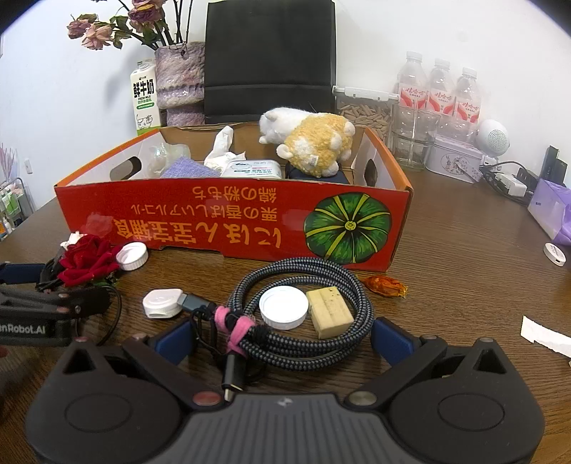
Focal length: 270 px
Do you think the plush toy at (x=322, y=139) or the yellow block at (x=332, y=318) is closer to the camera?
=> The yellow block
